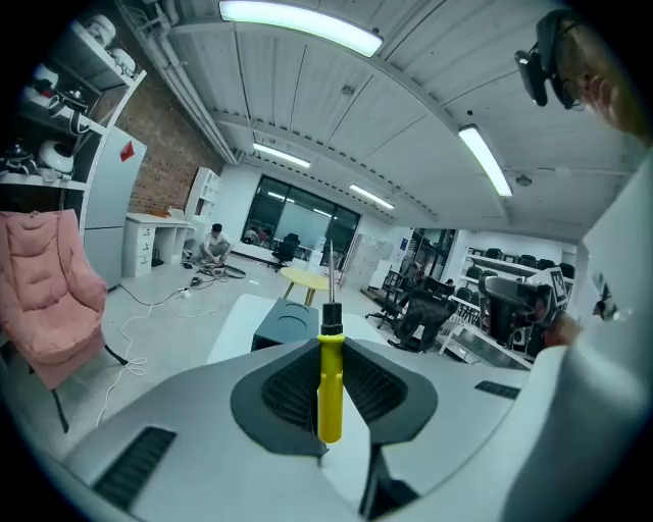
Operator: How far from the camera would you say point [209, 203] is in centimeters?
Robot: 325
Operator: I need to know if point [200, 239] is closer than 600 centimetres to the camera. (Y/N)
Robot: Y
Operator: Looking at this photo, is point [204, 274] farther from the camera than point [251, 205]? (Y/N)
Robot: N
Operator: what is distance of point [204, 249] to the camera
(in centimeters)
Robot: 250
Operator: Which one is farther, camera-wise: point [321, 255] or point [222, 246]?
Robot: point [321, 255]
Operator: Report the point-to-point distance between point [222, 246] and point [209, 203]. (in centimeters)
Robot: 161
